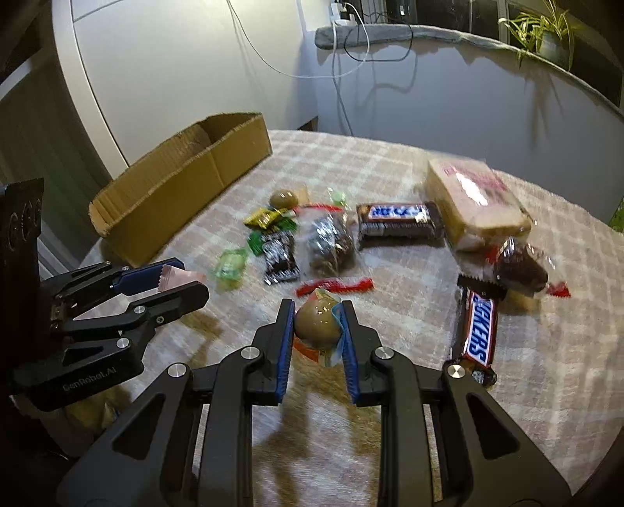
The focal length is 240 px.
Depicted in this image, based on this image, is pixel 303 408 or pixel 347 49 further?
pixel 347 49

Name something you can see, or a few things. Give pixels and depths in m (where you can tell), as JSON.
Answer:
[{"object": "dark muffin bag", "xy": [521, 267]}, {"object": "wrapped brown egg-shaped snack", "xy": [318, 326], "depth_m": 0.101}, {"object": "bagged sandwich", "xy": [476, 203], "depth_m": 0.162}]

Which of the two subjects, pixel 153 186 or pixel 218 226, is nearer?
pixel 218 226

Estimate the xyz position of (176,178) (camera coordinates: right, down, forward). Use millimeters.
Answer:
(-143, -70, 216)

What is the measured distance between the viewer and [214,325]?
16.5 cm

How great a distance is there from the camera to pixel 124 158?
31.1 cm

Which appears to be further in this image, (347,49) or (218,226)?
(347,49)

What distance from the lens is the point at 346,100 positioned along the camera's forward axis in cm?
67.3

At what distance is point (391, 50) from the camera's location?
0.47 meters

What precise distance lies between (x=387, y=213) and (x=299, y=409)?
0.16 m

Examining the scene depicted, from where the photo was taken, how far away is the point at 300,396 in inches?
4.92

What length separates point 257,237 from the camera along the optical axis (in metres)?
0.21

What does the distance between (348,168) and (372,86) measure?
51.6 centimetres

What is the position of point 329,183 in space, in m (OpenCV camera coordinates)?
(0.019, -0.070, 0.261)

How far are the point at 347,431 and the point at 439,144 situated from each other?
2.435ft

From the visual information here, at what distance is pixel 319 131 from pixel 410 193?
2.304ft

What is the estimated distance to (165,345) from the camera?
156 millimetres

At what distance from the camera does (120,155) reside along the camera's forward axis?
297mm
